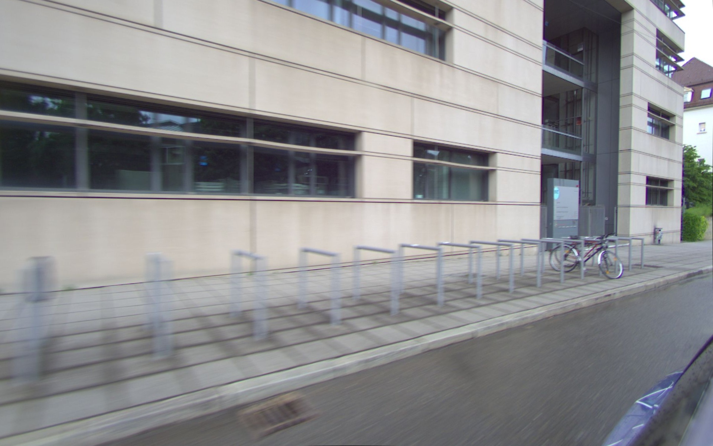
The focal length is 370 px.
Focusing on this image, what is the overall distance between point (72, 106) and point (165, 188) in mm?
2041

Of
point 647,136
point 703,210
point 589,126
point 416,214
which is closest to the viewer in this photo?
point 416,214

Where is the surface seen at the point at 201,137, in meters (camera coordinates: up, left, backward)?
(1.59, 3.08, -7.54)

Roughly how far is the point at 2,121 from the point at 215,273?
14.0 feet

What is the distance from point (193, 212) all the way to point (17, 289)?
9.45ft

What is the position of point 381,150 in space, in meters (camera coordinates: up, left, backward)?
(1.78, -0.80, -10.06)

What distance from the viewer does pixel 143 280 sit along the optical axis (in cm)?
685

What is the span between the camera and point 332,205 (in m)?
9.19

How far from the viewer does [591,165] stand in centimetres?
2386

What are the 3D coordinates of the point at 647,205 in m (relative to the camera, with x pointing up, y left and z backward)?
(0.72, -17.26, -21.51)

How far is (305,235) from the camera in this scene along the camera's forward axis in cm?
880

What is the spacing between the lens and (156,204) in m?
6.95

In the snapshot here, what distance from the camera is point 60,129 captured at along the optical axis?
6622 millimetres

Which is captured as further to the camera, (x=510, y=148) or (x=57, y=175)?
(x=510, y=148)

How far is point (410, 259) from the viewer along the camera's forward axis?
10.7m

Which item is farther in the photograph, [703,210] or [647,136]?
[703,210]

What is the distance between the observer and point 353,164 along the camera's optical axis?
33.1 feet

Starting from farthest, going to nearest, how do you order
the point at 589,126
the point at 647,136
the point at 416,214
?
the point at 589,126
the point at 647,136
the point at 416,214

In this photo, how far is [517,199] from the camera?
1387 centimetres

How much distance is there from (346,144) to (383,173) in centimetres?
127

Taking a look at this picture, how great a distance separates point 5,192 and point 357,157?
705cm

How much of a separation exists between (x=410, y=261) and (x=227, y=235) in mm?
5174

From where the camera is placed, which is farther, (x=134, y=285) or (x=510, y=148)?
(x=510, y=148)
